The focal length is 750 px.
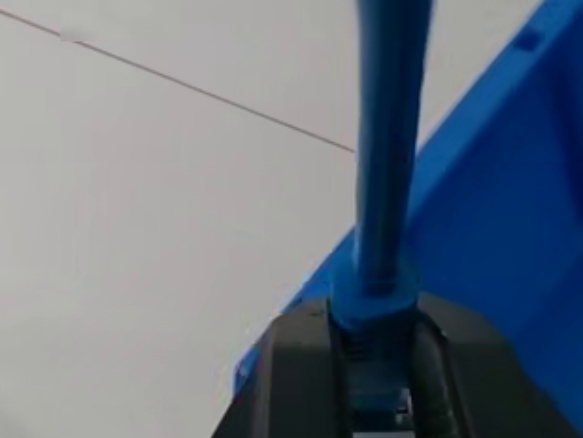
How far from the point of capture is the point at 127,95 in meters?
0.416

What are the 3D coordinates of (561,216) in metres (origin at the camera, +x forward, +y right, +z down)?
(0.225, 0.082, -0.001)

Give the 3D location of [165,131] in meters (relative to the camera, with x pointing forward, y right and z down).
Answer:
(0.383, -0.065, -0.045)

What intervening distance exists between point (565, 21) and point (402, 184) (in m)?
0.141

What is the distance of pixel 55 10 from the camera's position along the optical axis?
1.670 feet

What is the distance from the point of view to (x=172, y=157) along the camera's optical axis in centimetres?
36.8

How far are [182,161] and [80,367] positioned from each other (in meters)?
0.112

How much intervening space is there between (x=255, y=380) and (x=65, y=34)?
1.484ft

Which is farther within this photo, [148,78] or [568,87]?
[148,78]

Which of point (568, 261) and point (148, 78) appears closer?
point (568, 261)

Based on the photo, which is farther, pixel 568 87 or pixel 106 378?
pixel 106 378

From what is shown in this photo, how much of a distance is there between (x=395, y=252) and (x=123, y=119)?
1.124 feet

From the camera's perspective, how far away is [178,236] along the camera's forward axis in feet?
1.093

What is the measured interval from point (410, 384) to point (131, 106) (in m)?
0.350

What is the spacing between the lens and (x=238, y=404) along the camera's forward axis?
75 mm

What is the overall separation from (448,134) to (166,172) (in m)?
0.205

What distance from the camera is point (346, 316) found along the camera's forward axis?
0.086m

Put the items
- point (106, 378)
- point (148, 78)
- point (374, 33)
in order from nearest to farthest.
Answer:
point (374, 33) → point (106, 378) → point (148, 78)

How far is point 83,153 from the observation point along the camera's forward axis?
1.312 feet

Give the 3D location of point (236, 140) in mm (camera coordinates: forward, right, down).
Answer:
(354, -26, -37)

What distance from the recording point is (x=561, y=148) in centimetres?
21.2

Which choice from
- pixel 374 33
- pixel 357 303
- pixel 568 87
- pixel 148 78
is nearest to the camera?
pixel 374 33

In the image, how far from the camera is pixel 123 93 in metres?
0.419
